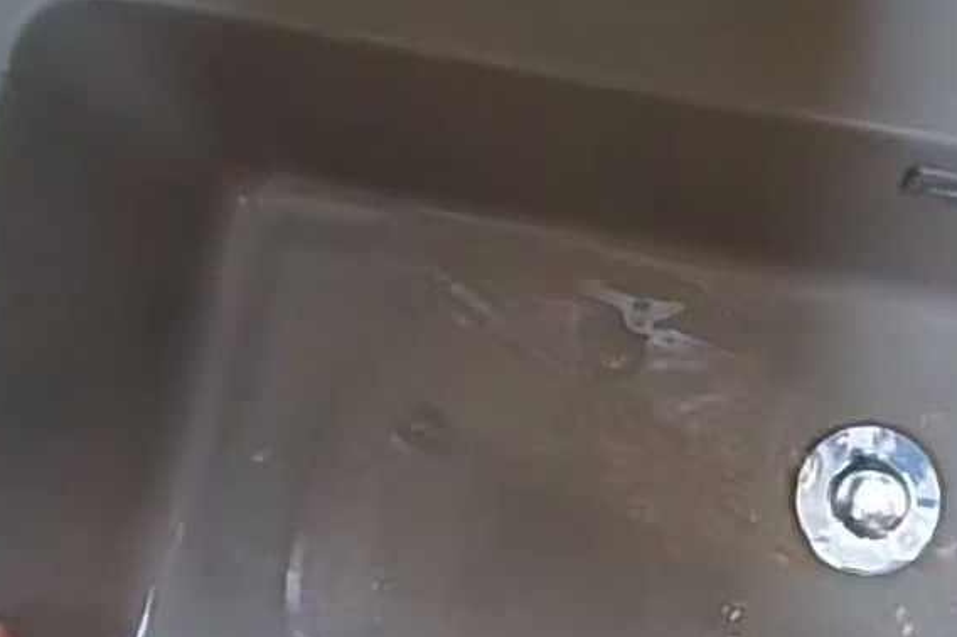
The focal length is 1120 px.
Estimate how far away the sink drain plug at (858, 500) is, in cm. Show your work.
Edge pixels: (867, 423), (867, 578)
Real size: about 6.3 cm
Size in the image = 578 - 423 = 155 px
Depth = focal length * real size / size in the image = 1120 * 6.3 / 155 = 45.5 cm
